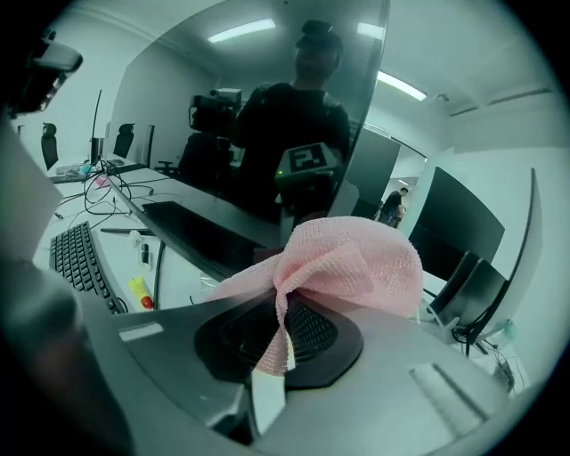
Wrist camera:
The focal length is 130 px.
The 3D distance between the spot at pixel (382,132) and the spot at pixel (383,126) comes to 0.14 metres.
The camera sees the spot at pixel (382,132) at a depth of 1.85 metres.
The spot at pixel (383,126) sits 1.82 metres from the camera.
